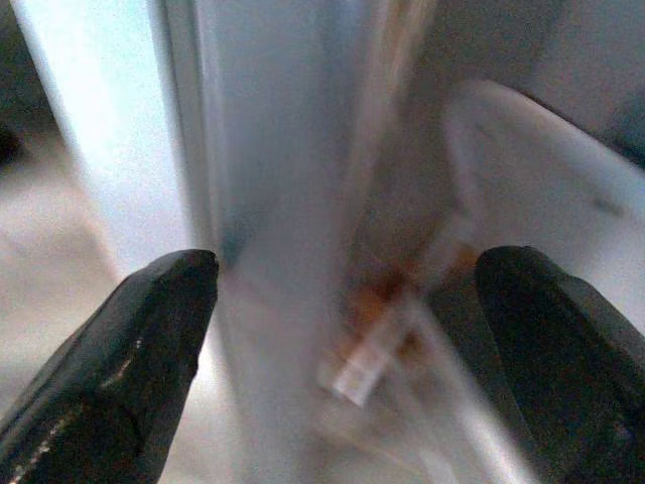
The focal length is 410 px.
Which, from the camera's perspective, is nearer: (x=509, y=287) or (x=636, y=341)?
(x=636, y=341)

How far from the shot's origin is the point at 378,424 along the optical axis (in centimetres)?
84.2

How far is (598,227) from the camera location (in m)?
0.29

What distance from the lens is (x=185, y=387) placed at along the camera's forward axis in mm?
80

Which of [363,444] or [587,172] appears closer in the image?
[587,172]

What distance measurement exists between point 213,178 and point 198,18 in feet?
0.11

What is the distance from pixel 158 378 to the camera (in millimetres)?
68

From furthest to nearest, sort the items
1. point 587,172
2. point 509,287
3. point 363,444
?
point 363,444 → point 587,172 → point 509,287

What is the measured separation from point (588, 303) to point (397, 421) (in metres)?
0.87

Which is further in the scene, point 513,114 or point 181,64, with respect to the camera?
point 513,114

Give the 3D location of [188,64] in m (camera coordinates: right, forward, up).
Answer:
(-0.026, 0.078, 0.033)

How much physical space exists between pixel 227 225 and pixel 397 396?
0.88 metres

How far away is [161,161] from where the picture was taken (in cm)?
9.3

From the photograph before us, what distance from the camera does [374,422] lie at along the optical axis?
84.3cm

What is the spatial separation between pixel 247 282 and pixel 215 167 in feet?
0.12

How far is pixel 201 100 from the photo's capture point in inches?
3.24

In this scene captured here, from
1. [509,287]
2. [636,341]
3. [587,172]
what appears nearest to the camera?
[636,341]

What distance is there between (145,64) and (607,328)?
0.09m

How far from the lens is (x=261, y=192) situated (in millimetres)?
99

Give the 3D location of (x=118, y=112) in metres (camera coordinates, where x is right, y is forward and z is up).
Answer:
(-0.044, 0.086, 0.026)

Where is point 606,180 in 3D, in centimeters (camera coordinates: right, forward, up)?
(18.4, 26.3, 3.6)

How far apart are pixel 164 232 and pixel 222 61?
49mm

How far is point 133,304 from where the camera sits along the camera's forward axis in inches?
2.73
